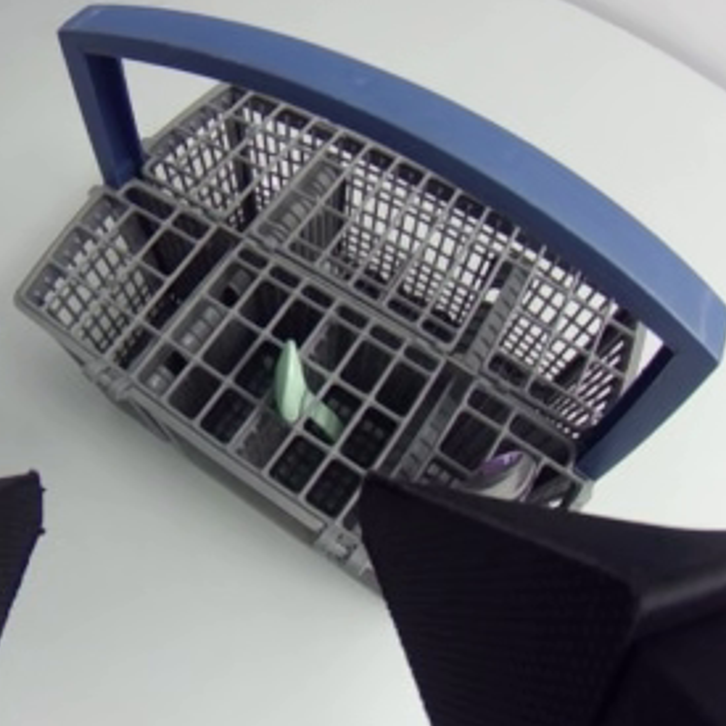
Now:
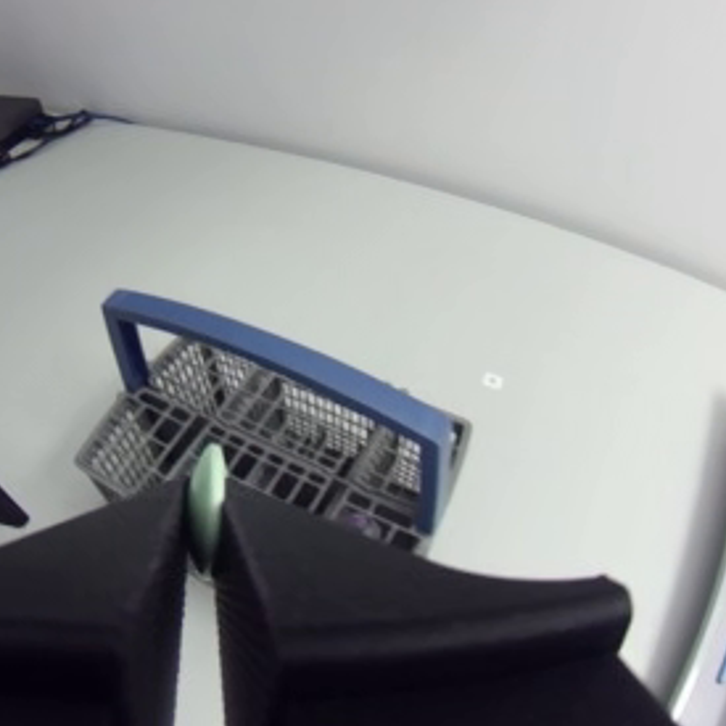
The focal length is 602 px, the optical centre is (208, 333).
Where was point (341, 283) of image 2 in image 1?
[407, 70]
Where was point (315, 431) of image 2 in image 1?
[417, 273]
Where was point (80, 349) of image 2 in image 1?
[52, 141]
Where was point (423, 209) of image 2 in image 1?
[505, 0]
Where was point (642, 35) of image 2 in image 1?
out of view
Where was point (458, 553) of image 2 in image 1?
hidden
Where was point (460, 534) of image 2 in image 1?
hidden
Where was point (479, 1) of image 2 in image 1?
out of view
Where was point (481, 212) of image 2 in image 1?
[575, 16]
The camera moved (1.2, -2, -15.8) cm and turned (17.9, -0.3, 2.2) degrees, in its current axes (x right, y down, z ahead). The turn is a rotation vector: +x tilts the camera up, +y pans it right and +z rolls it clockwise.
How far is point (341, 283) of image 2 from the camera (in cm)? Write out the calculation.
In image 1: (407, 70)
Lens distortion: too large to triangulate
Estimated depth ≈ 62.4 cm
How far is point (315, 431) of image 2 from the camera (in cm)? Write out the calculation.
In image 1: (417, 273)
Lens distortion: too large to triangulate
Estimated depth ≈ 36.8 cm
